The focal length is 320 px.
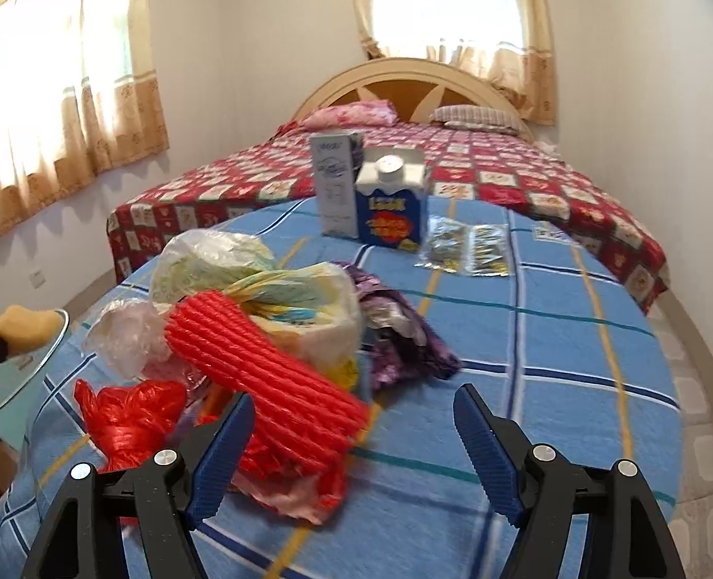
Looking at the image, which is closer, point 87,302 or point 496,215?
point 496,215

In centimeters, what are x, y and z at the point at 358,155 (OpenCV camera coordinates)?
(0.3, -15.4, 34.8)

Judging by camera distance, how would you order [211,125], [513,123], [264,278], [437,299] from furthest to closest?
[211,125]
[513,123]
[437,299]
[264,278]

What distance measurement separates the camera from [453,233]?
366mm

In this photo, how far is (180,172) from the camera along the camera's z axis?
2.101 meters

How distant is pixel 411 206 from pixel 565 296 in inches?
7.22

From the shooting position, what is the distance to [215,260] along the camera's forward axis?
0.620 feet

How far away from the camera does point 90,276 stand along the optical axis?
1.475m

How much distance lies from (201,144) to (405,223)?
2572 mm

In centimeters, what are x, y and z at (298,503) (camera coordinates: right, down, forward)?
(-2.6, 9.6, 12.0)

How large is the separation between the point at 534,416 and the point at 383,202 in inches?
10.30

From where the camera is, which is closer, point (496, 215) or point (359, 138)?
point (359, 138)

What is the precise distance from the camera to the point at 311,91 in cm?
234.1

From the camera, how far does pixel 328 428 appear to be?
12.7 cm

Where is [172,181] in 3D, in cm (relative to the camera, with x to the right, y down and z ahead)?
(-70.5, -42.9, 104.9)

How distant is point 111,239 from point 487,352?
50.97 inches

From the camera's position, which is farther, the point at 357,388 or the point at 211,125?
the point at 211,125

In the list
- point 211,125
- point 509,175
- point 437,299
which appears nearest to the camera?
point 437,299

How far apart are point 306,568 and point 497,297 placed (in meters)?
0.246

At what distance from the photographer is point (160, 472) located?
5.8 cm

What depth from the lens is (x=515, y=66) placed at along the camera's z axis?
1.762 m

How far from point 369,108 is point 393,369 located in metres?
2.226

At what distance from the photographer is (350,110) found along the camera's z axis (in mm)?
1958
